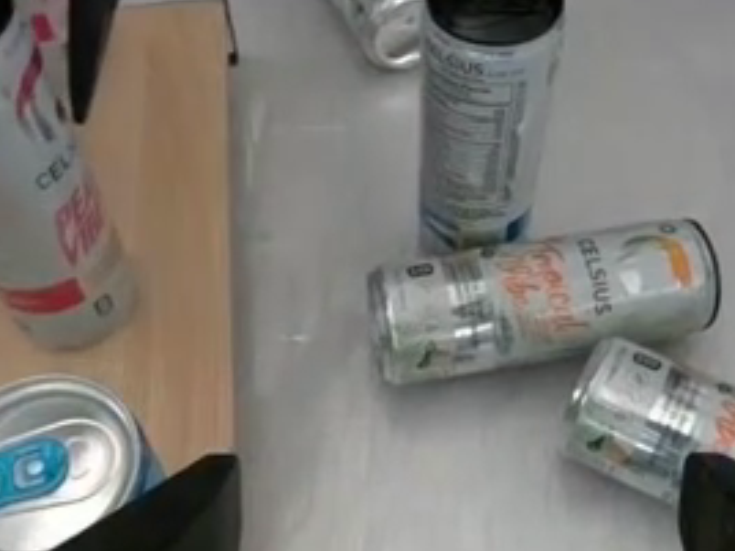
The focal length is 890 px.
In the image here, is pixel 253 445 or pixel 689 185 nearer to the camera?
pixel 253 445

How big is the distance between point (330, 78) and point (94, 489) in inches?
15.51

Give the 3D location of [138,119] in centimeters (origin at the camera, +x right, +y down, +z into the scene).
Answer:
(-12.1, -8.2, 47.7)

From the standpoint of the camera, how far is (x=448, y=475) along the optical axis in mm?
397

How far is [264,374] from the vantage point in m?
0.432

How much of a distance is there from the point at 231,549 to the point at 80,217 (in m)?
0.269

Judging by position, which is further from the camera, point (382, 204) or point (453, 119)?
point (382, 204)

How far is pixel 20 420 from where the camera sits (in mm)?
217

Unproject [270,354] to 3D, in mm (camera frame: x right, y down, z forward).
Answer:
(-48, 40, 438)

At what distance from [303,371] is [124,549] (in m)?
0.358

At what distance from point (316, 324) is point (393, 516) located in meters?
0.109

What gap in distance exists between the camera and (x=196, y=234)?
429 millimetres

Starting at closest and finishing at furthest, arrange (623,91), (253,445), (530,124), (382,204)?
1. (530,124)
2. (253,445)
3. (382,204)
4. (623,91)

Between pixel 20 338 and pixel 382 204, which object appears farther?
pixel 382 204

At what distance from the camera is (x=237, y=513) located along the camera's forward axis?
10.1 centimetres

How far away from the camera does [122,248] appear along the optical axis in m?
0.387

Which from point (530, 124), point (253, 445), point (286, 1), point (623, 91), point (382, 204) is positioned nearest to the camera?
point (530, 124)

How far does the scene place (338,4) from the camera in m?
0.565

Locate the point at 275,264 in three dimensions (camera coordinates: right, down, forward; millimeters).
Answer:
(-49, -5, 473)

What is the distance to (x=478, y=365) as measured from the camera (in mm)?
390

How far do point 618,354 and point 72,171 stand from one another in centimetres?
22.6

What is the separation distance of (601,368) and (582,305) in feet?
0.114

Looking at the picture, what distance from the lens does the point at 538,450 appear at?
403 mm
